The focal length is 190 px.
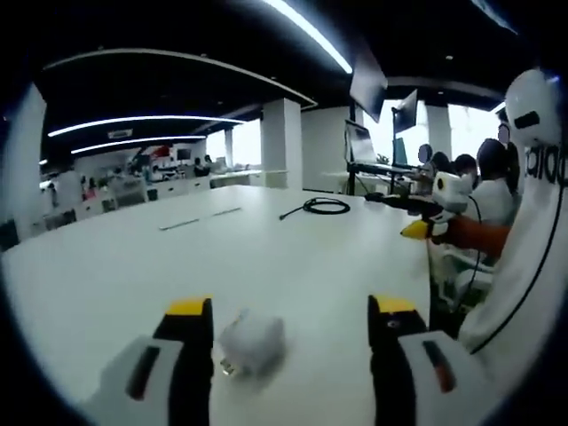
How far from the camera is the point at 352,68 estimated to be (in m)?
0.621

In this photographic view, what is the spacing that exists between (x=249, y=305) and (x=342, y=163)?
5236 mm

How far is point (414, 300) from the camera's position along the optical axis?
17.1cm

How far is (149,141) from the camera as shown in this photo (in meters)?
4.665

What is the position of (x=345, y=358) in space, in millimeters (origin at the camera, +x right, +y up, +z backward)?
(50, -126, -118)

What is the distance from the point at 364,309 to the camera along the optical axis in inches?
6.97

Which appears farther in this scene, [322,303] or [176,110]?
[176,110]

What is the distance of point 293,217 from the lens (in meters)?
0.529

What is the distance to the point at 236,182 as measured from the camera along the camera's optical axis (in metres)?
3.365

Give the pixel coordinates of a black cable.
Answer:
(321, 206)

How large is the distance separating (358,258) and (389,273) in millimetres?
63

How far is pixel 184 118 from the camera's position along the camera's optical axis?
432.7cm

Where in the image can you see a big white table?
[115, 266]

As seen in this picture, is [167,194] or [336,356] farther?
[167,194]

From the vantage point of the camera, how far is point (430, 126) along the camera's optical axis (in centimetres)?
321.7

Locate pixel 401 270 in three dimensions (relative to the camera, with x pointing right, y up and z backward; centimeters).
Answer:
(17.6, -9.0, -24.0)

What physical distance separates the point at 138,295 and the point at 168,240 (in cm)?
20.6

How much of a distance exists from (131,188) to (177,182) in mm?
944

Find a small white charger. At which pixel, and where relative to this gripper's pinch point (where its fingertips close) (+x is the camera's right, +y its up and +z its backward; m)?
[252, 341], offset (-0.022, -0.039, 0.019)

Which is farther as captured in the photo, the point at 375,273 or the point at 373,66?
the point at 373,66
